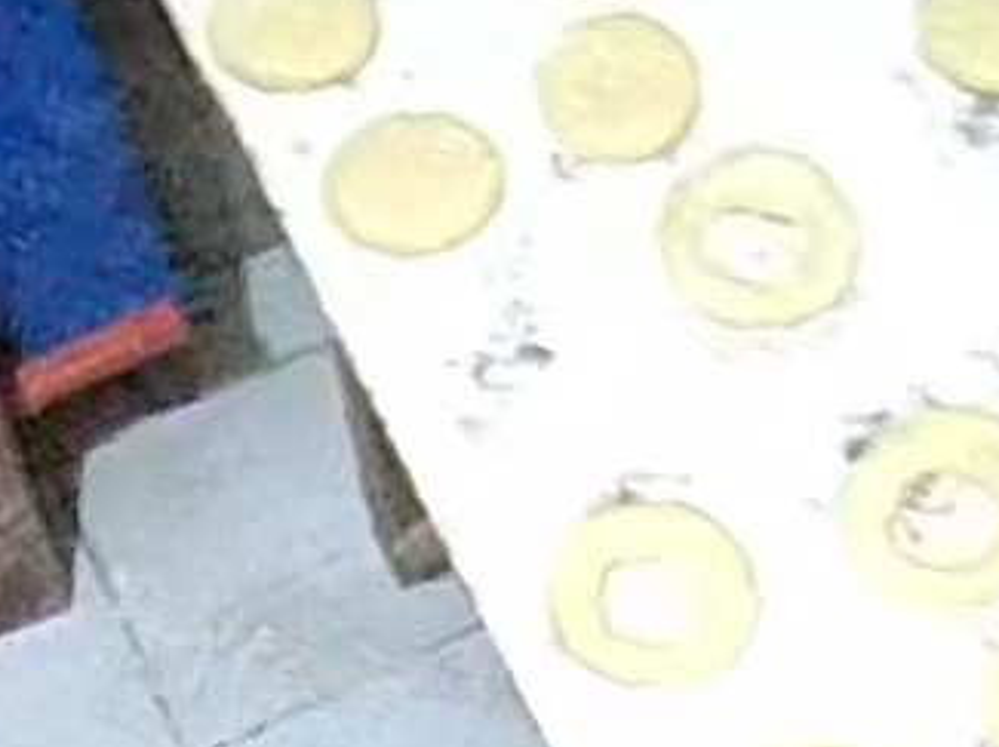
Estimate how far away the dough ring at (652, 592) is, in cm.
68.4
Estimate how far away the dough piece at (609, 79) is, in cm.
77.6
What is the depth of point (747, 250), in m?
0.742
